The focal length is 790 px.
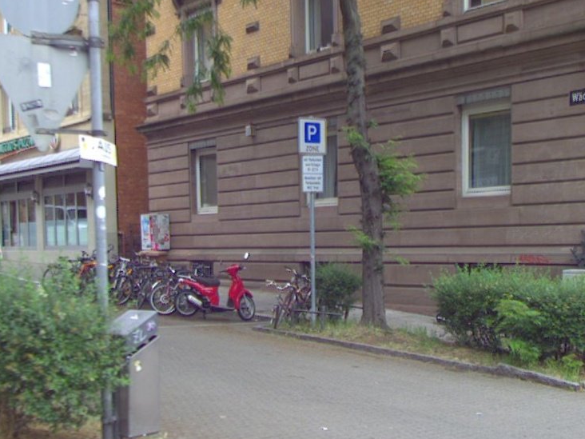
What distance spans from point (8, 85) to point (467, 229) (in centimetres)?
1236

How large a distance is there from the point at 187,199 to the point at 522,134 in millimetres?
10414

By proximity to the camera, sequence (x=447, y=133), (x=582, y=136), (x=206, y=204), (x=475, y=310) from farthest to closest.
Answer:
(x=206, y=204), (x=447, y=133), (x=582, y=136), (x=475, y=310)

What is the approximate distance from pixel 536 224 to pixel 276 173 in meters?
7.08

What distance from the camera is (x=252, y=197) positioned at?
20.8m

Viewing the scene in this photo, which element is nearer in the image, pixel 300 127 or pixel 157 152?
pixel 300 127

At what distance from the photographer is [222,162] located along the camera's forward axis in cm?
2166

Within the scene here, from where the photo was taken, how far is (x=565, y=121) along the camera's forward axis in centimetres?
1482

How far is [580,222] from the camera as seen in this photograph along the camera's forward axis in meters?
14.6

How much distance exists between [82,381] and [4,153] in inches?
1116

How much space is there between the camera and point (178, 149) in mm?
23102

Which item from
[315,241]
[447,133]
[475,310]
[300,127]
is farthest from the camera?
[315,241]

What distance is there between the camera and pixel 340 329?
13146 mm

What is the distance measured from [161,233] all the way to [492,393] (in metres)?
15.4

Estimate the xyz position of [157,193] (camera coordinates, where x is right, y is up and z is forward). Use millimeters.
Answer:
(-4126, 742, 23874)

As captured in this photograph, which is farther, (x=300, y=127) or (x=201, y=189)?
(x=201, y=189)

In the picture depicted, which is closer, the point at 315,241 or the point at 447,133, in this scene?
the point at 447,133

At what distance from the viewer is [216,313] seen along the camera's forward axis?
16.3m

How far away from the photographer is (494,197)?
15869mm

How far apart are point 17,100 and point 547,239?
38.9 ft

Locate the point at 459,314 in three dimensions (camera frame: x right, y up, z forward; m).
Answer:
(2.47, -1.38, 12.03)

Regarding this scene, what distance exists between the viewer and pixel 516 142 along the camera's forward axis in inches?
610

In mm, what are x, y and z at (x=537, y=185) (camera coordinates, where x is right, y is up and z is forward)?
(4495, 579, 15196)
